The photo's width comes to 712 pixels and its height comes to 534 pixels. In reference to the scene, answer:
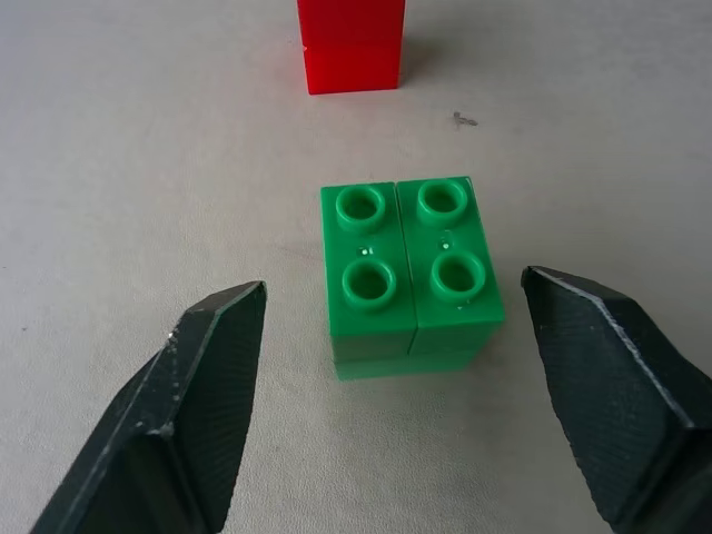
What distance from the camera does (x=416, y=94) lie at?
145 millimetres

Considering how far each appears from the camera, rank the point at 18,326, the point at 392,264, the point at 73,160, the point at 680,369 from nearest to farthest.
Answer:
the point at 680,369
the point at 392,264
the point at 18,326
the point at 73,160

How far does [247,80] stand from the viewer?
14.8 centimetres

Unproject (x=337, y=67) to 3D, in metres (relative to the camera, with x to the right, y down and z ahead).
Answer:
(-0.006, -0.066, 0.144)

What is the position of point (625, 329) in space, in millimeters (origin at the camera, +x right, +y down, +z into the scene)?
(42, 10, 67)

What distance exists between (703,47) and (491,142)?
92mm

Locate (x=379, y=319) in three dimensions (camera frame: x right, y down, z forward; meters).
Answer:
(0.005, 0.010, 0.082)

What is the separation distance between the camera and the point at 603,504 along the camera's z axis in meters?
0.069

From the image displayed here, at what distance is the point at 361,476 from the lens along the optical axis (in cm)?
9.7

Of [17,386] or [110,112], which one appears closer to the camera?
[17,386]

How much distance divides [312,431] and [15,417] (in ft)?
0.227

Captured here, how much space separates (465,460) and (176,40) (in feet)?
0.545

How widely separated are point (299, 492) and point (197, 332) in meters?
0.048

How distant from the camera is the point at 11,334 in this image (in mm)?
109

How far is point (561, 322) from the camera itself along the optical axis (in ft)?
0.279

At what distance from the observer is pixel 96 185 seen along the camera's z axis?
13.0cm

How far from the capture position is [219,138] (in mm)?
138

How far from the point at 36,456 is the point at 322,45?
5.34 inches

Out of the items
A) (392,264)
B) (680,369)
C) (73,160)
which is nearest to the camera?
(680,369)

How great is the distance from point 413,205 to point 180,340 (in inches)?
2.04

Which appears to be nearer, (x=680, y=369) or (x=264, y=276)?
(x=680, y=369)

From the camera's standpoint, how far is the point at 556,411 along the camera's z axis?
9.0cm
